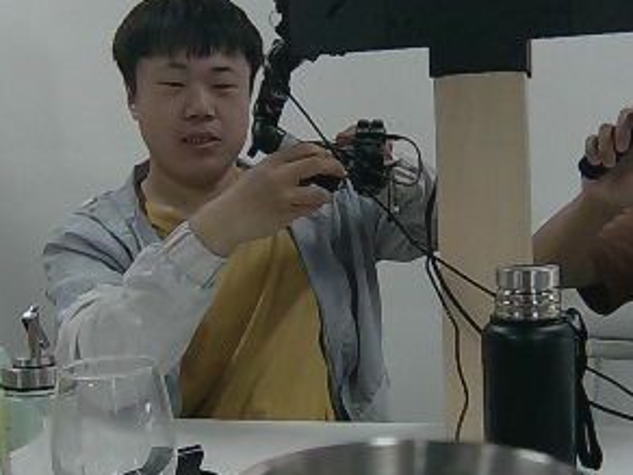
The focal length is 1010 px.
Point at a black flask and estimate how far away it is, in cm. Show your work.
Pixel: (530, 339)
Edges: (482, 364), (577, 364)
Span in pixels = 577 - 482 = 95 px
Actual span ≈ 7.0 cm
Distance = focal length * actual span / span in pixels = 1010 * 7.0 / 95 = 74.4 cm
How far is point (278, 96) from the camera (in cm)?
120.8
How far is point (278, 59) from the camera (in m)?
1.152
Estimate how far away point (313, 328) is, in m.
1.381
